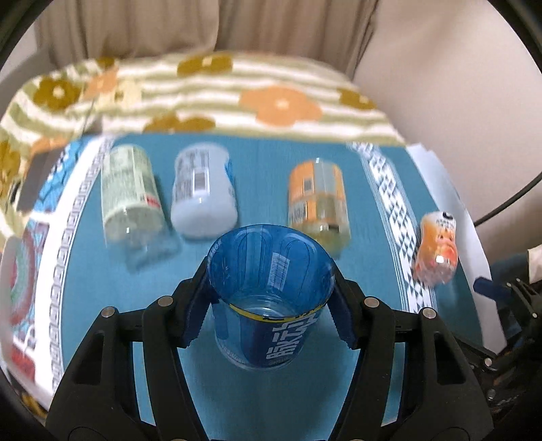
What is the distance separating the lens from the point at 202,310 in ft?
0.271

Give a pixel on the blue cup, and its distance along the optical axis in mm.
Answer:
(269, 299), 129 mm

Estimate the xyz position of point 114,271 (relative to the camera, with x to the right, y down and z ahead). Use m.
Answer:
(-0.158, 0.065, 0.164)

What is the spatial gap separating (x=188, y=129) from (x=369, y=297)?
610mm

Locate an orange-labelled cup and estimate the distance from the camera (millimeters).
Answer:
(316, 198), 176 millimeters

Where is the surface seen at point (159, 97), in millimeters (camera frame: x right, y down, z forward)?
(-414, -418, 632)

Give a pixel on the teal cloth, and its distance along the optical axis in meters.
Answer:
(264, 163), 0.266 meters

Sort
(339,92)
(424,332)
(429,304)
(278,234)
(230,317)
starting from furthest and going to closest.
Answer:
(339,92) → (429,304) → (278,234) → (230,317) → (424,332)

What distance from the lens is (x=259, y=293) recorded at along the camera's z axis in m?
0.129

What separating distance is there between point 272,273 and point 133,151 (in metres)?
0.179

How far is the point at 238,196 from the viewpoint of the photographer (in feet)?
0.763

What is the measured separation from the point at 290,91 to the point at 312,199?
0.709 m

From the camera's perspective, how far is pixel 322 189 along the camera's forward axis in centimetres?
18.1

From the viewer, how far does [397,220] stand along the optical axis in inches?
9.92

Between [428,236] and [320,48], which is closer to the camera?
[428,236]

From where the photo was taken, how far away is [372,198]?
0.265 metres

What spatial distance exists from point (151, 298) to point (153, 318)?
127 millimetres

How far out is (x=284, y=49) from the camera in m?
1.018

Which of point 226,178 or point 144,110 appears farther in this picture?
point 144,110

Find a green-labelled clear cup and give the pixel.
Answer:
(130, 193)

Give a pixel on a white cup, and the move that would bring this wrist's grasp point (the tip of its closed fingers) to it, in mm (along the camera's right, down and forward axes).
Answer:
[203, 189], offset (-52, -49, 29)

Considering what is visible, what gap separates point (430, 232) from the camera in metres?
0.205
